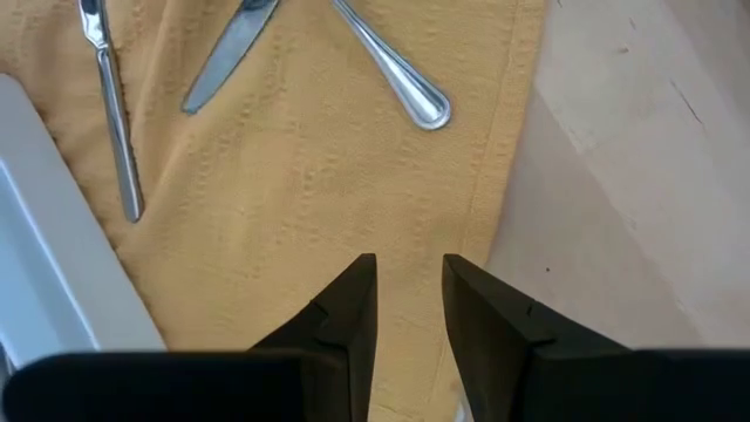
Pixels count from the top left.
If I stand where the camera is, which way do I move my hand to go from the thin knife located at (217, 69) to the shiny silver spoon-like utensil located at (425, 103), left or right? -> right
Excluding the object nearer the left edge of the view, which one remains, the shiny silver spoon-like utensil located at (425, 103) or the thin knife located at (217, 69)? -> the shiny silver spoon-like utensil
